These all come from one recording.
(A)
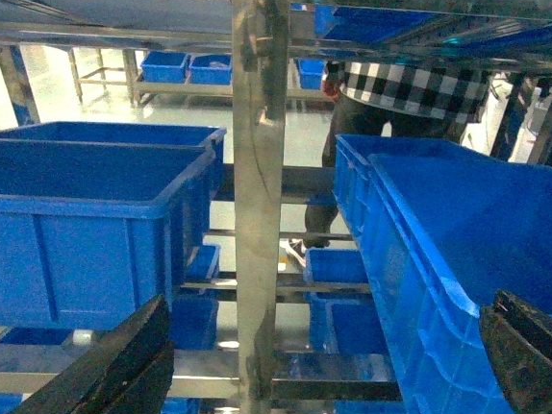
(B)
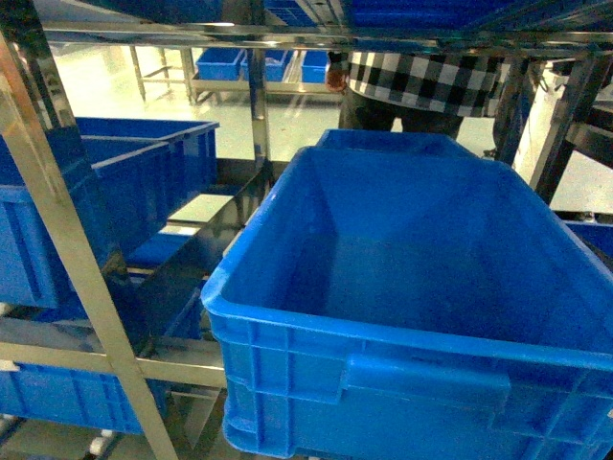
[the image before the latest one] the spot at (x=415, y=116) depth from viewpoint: 117.7 cm
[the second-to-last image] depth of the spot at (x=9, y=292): 46.9 cm
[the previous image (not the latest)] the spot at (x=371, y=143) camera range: 106.3 cm
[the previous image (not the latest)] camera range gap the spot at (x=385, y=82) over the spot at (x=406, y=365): 69.9 cm
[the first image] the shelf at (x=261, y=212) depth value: 32.2 cm
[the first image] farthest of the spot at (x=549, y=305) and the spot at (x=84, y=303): the spot at (x=549, y=305)
